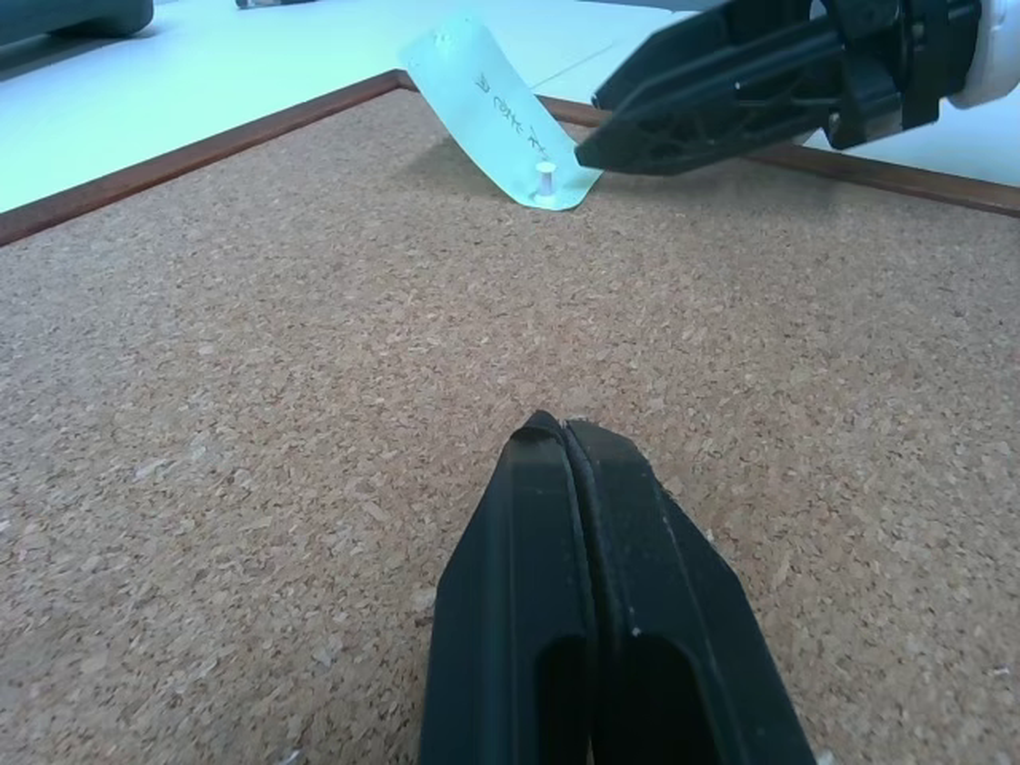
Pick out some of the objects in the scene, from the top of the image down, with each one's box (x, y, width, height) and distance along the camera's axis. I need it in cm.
1. light green paper note: [400, 14, 201, 196], 20.0 cm
2. brown cork board: [0, 92, 1020, 673], 13.1 cm
3. white push pin: [536, 161, 20, 43], 20.2 cm

